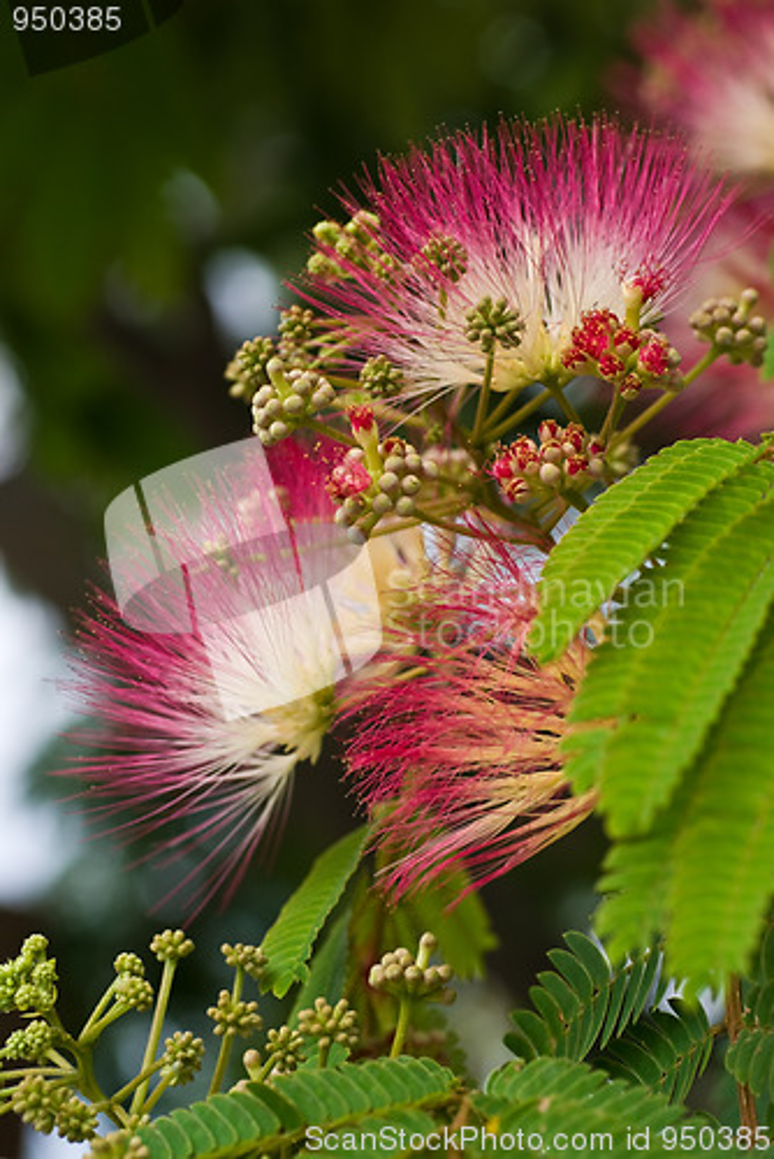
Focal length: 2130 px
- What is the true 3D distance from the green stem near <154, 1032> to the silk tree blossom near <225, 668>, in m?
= 0.045
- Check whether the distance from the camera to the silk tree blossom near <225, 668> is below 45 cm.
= Yes.
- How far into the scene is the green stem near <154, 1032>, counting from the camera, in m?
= 0.232
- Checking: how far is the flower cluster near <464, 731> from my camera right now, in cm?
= 24.5
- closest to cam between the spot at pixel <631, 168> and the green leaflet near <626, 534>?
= green leaflet near <626, 534>
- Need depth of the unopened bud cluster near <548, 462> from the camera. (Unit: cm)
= 23.6
